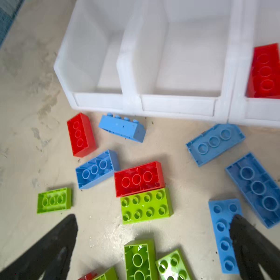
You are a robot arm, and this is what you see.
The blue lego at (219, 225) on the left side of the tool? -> Nope.
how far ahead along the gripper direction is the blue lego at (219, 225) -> 1.9 in.
